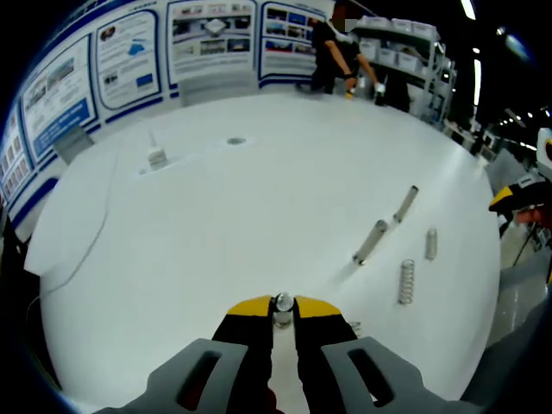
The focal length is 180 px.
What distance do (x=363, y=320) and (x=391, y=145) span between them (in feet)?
1.61

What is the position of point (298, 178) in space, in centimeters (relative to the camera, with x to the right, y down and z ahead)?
(3.1, -5.1, 27.8)

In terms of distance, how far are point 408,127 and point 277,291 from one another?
1.00m

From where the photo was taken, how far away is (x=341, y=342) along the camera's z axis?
0.06 metres

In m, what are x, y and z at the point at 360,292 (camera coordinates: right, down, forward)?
(0.080, 0.079, 0.153)

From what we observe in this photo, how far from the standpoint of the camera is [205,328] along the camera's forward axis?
0.12m

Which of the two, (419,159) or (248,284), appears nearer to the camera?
(248,284)

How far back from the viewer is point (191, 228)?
200 millimetres

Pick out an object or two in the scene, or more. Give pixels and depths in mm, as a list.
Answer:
- table [323, 116]: 560 mm

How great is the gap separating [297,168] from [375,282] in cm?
21.1

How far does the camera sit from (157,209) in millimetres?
218

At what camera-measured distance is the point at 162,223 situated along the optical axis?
200 mm

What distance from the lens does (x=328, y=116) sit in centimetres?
57.4

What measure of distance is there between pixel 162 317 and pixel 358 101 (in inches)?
55.17

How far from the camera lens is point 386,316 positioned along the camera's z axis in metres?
0.13

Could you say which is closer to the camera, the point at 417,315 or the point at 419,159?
the point at 417,315

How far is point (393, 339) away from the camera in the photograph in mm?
114

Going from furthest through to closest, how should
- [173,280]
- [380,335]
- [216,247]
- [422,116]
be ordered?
[422,116] > [216,247] > [173,280] > [380,335]
